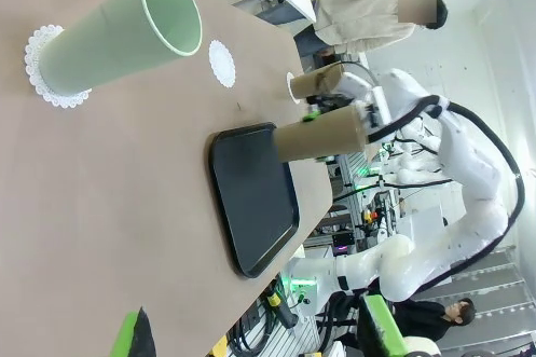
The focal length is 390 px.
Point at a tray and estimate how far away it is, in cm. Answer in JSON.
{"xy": [255, 196], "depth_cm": 75.3}
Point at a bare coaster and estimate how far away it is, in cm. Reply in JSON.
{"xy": [223, 63], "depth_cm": 74.8}
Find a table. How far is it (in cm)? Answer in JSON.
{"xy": [60, 205], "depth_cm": 36.1}
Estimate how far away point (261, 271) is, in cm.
69.5
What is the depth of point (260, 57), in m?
0.941
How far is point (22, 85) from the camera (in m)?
0.339
